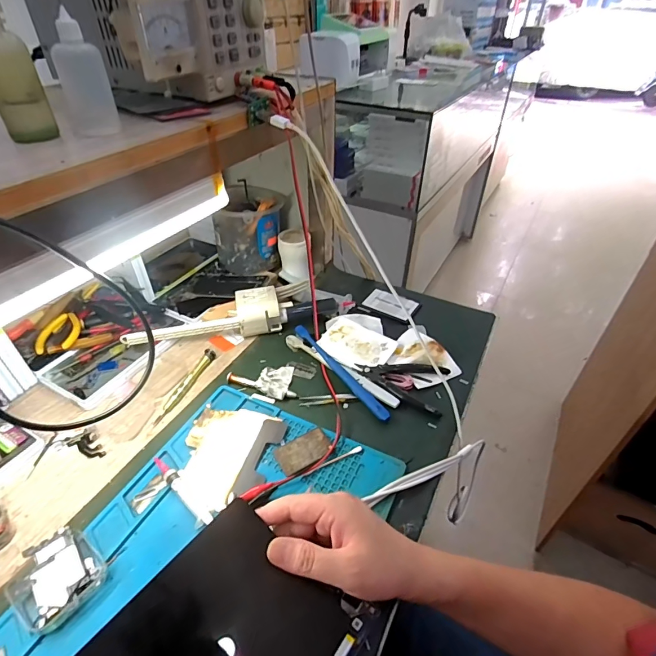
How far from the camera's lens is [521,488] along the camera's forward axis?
4.277ft

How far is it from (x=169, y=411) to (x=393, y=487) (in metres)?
0.281

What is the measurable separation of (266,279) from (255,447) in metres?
0.315

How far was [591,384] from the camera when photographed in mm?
1218

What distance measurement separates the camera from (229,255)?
68.8 centimetres

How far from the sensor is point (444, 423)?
480mm

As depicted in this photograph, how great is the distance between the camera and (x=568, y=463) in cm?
112.8

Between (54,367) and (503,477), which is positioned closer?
(54,367)

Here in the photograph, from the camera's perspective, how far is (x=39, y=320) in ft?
1.913

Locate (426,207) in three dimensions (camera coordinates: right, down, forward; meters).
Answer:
(0.332, -0.403, 1.351)

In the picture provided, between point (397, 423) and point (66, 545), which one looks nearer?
point (66, 545)

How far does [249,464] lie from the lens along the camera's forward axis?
1.424 ft

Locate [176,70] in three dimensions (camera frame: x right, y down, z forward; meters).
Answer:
(-0.139, -0.236, 0.369)

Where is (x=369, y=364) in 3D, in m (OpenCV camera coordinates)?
(0.056, 0.049, 0.541)

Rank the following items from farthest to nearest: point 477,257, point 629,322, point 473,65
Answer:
point 477,257
point 473,65
point 629,322

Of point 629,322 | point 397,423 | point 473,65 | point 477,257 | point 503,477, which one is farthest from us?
point 477,257

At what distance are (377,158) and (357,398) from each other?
1014 millimetres

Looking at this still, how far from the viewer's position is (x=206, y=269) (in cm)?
72.6

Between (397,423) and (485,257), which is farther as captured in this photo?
(485,257)

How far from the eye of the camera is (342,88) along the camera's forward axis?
1280 millimetres

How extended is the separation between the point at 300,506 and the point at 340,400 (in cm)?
19.6

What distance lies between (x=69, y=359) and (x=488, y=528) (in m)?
1.229
